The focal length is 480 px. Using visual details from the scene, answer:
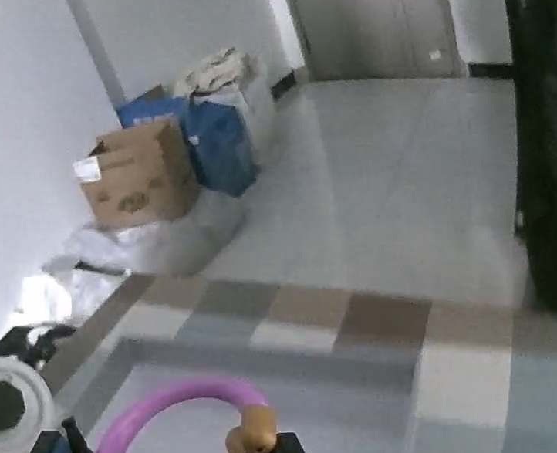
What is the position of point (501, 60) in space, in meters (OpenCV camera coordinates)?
(1.141, -0.861, 2.113)

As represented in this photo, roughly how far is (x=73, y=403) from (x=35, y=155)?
42.39 inches

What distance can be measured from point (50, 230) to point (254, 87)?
0.826m

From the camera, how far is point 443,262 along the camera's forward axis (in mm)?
1068

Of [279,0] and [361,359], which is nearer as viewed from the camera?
[361,359]

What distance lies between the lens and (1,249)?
3.416 feet

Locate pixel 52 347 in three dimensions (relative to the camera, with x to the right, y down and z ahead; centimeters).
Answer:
(-49.3, 25.8, 93.3)

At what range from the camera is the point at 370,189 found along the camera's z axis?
142.2cm

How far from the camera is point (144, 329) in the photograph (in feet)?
1.249

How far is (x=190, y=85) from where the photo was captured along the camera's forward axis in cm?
148.9

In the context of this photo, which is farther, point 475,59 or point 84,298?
point 475,59

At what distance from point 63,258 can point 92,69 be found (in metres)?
0.577

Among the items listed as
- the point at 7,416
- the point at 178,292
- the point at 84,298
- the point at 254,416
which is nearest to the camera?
the point at 254,416

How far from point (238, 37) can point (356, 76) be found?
0.720m

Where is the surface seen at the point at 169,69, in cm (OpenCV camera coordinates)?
(-37.1, -58.7, 166.1)

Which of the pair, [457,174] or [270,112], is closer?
[457,174]

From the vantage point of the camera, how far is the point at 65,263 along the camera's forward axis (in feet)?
3.894

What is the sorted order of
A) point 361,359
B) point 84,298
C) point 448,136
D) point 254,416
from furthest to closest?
point 448,136
point 84,298
point 361,359
point 254,416

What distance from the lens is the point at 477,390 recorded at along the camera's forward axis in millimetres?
265

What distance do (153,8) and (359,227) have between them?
3.518ft

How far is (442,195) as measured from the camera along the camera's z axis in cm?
132.0

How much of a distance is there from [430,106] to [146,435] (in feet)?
6.409

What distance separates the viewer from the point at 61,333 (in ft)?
3.217
